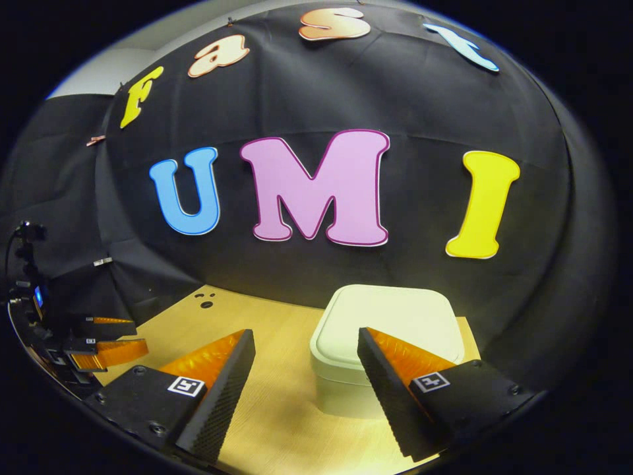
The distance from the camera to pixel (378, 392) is 8.4 centimeters.
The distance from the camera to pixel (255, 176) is 48.2 centimeters.
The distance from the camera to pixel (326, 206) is 47.4 centimeters.
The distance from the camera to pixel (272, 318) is 65.9 centimeters.
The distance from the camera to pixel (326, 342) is 22.7 centimeters.
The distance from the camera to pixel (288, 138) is 42.5 centimeters.
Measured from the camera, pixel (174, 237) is 65.4 centimeters away.
